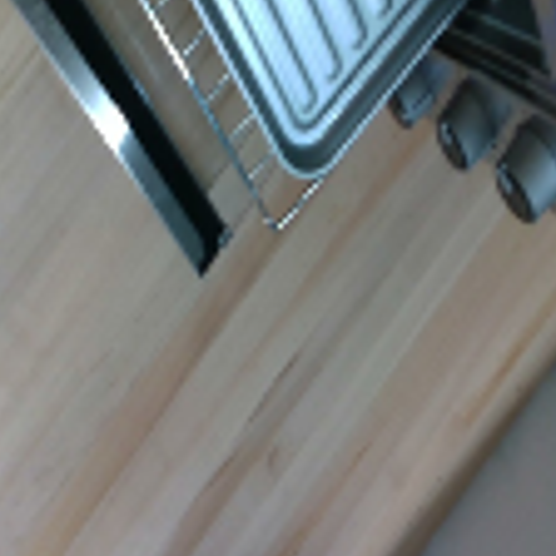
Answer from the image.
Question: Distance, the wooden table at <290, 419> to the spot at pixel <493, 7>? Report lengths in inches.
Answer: 12.9 inches

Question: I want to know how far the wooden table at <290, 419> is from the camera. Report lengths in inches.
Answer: 22.8 inches

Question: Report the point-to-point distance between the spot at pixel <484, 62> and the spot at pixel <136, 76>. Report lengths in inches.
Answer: 9.0 inches

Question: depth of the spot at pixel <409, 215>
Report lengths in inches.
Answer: 22.3 inches

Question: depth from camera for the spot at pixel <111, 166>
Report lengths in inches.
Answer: 17.0 inches

